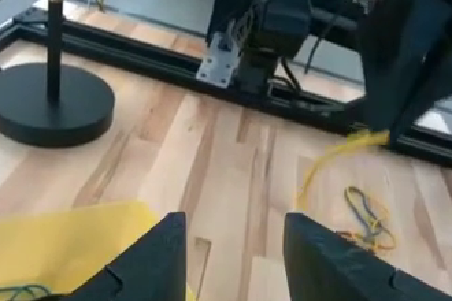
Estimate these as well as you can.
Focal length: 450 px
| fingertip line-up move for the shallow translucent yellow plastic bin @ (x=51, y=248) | left 5 in and down 6 in |
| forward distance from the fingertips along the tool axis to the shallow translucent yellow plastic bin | 9 in |
